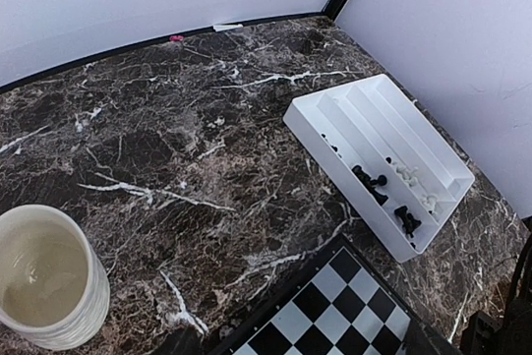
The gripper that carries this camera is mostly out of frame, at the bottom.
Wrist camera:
The cup sits on which side of the fingers, left or right?
Left

Distance from the end of the fingers to the white compartmented tray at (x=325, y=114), please.
17.6 in

